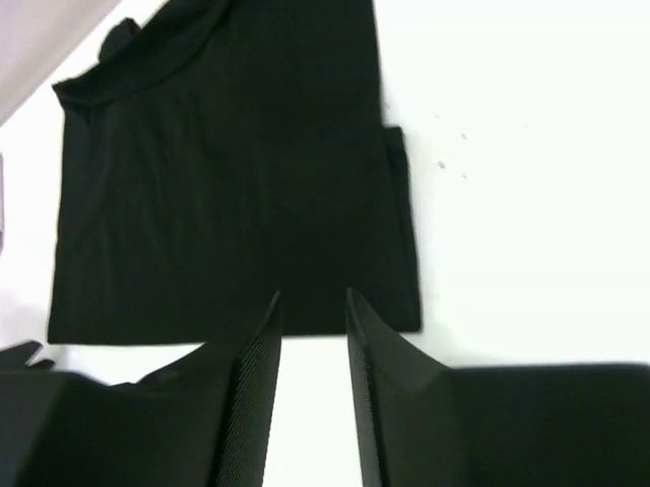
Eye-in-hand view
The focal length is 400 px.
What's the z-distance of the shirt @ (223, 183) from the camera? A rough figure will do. 32 cm
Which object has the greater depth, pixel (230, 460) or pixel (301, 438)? pixel (301, 438)
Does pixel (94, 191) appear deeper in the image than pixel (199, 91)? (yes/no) yes
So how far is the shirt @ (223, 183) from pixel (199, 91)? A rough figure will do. 10 cm
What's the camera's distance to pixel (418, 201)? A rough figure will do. 23 cm
